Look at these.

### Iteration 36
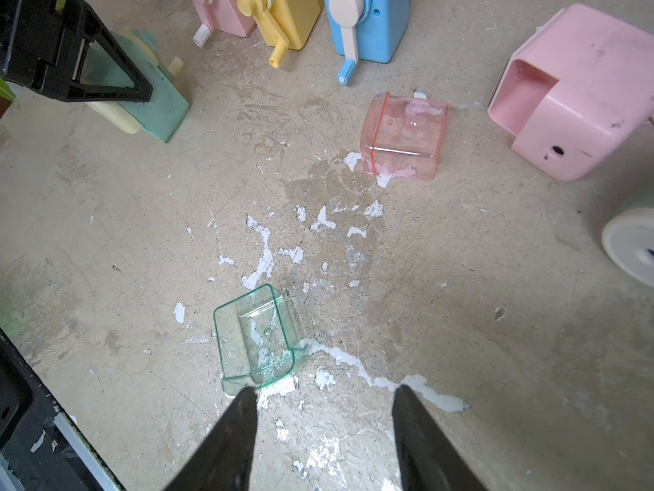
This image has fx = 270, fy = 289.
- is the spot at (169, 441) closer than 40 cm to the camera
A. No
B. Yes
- B. Yes
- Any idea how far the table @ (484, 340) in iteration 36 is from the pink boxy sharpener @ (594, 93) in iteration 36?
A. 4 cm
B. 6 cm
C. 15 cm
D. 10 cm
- C. 15 cm
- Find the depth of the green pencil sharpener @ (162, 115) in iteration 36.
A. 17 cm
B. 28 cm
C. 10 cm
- B. 28 cm

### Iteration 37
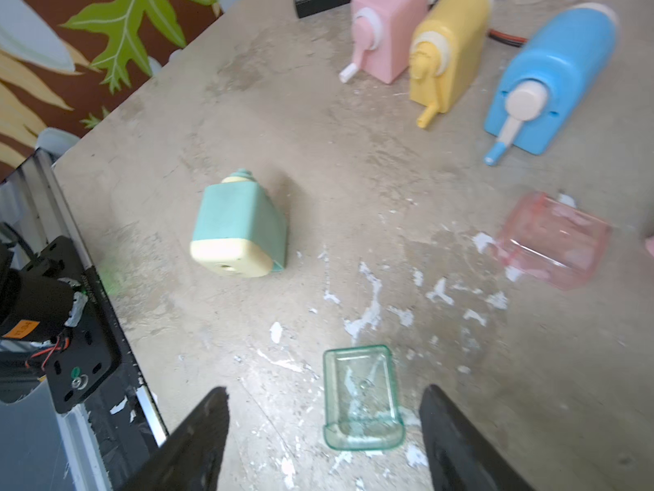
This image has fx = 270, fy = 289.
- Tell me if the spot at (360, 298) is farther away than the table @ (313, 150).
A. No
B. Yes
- A. No
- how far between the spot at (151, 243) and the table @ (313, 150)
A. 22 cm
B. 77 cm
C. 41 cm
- A. 22 cm
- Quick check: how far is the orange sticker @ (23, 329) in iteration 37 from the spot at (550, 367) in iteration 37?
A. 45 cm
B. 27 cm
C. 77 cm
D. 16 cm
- A. 45 cm
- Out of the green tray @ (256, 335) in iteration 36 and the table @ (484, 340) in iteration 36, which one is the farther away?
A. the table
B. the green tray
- B. the green tray
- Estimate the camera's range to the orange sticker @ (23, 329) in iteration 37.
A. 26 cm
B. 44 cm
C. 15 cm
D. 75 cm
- A. 26 cm
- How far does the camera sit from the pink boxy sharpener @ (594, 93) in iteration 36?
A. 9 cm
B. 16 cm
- B. 16 cm
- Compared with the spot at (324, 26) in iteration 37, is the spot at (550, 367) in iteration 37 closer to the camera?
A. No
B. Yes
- B. Yes
